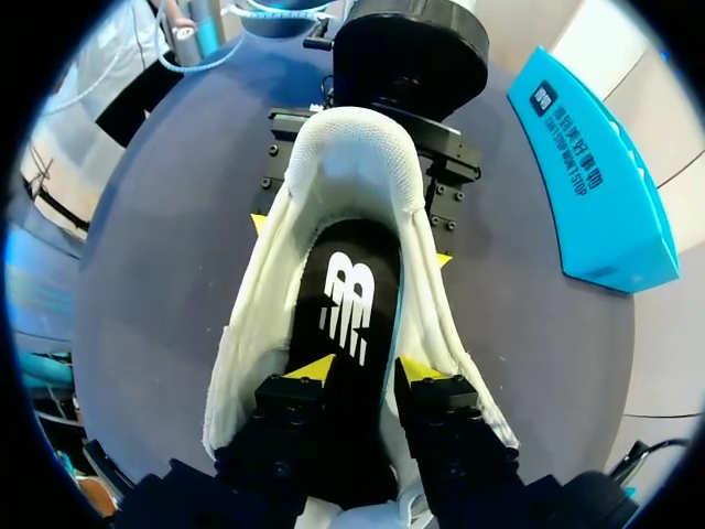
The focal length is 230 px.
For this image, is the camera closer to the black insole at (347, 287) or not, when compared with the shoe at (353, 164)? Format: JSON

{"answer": false}

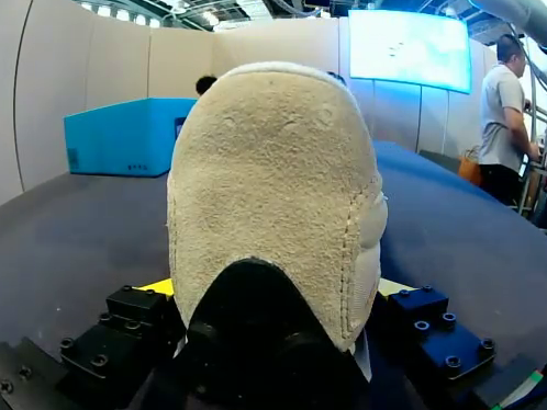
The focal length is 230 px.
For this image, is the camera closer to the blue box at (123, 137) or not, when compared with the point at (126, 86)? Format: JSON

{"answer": true}

